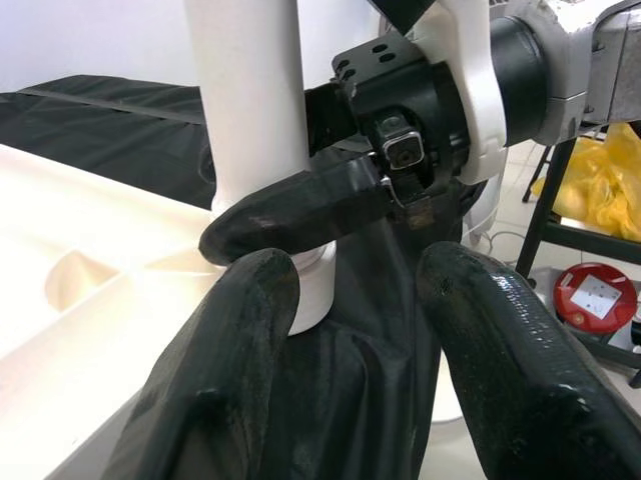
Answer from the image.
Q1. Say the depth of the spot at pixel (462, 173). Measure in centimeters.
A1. ~14.6 cm

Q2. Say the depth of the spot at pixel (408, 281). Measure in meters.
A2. ~0.219 m

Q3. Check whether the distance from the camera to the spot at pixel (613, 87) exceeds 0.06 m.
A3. Yes

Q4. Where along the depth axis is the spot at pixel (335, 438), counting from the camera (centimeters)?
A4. ~15.4 cm

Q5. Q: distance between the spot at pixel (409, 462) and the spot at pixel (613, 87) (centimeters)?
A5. ~15.0 cm

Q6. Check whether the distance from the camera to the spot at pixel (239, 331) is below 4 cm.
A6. No

